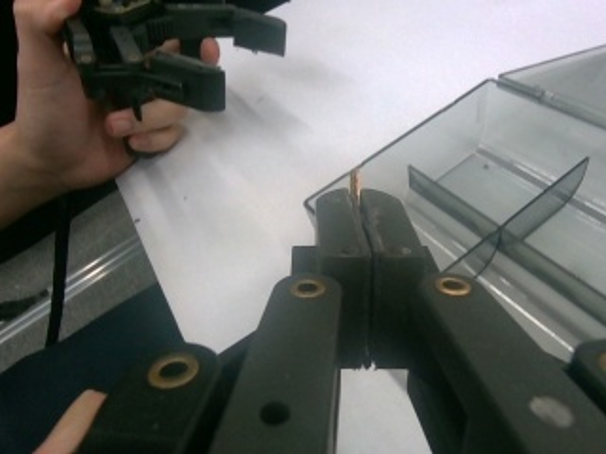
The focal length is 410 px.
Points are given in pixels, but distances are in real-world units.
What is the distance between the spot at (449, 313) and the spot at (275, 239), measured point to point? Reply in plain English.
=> 0.181 metres or so.
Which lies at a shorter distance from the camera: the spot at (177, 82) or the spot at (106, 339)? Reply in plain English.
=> It looks like the spot at (177, 82) is nearer.
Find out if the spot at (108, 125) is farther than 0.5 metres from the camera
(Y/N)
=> N.
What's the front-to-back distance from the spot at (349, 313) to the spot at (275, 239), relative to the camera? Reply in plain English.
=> Around 0.157 metres deeper.
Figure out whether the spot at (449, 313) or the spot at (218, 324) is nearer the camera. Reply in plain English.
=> The spot at (449, 313) is nearer.
